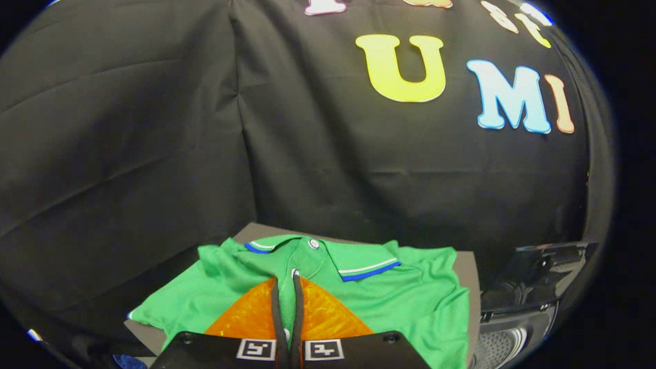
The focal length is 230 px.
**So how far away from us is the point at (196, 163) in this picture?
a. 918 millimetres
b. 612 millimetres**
b. 612 millimetres

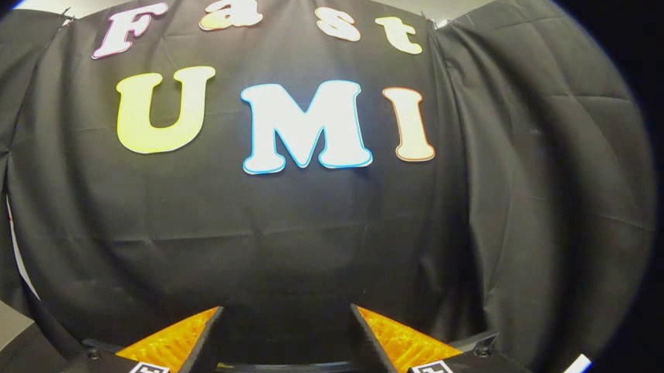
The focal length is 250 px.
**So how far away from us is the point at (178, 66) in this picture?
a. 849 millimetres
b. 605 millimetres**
b. 605 millimetres

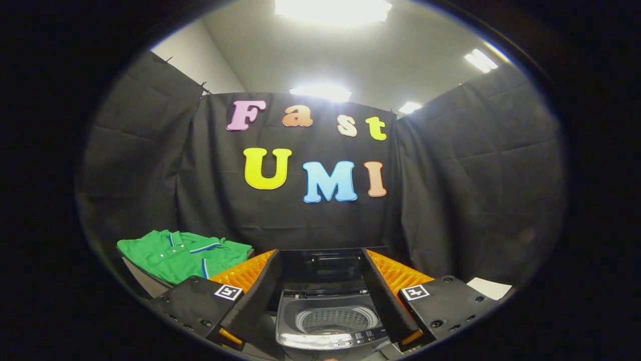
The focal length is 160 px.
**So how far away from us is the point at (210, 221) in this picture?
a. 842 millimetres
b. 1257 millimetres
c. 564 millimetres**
a. 842 millimetres

